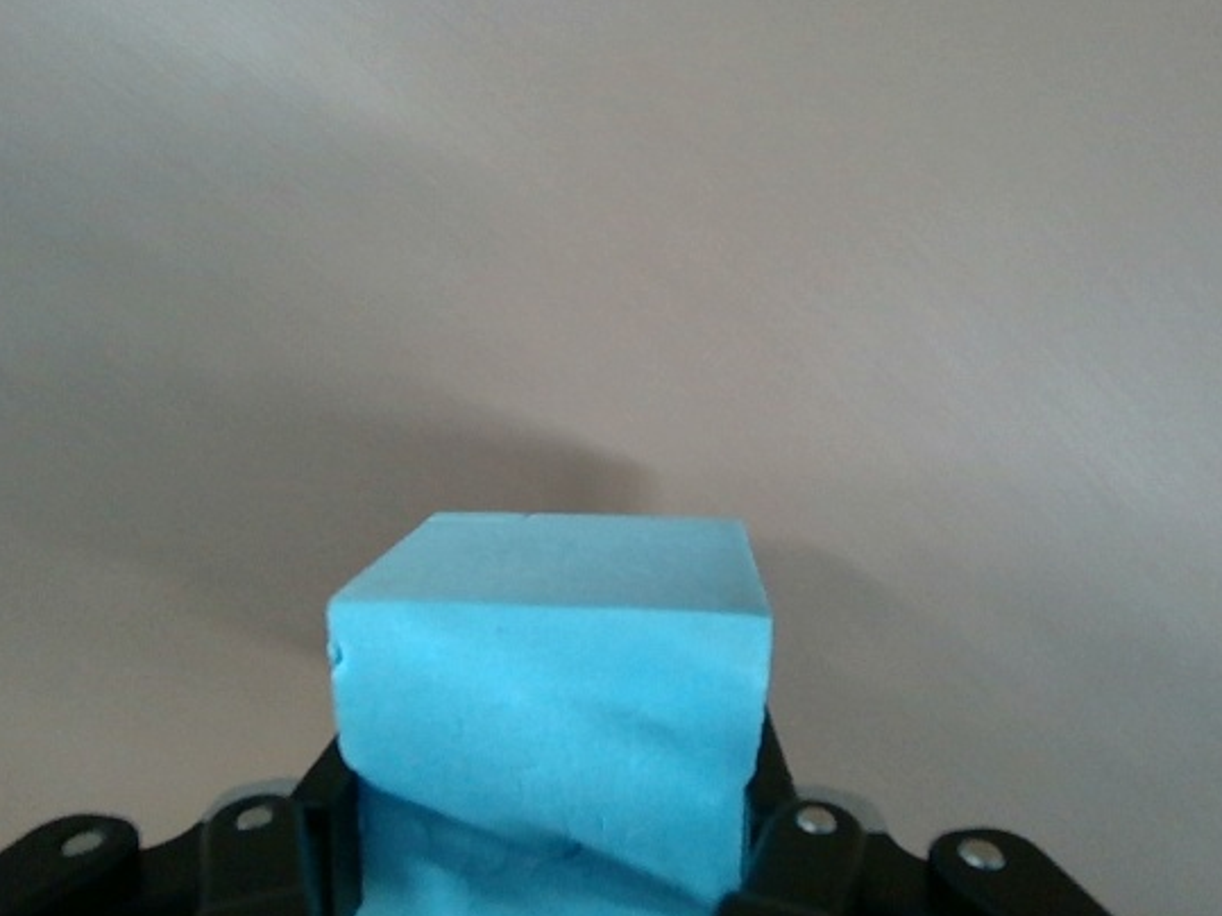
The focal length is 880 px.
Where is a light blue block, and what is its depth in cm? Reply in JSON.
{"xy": [549, 681], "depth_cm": 11.6}
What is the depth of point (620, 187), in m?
0.204
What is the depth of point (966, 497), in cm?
21.4
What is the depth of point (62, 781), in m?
0.231
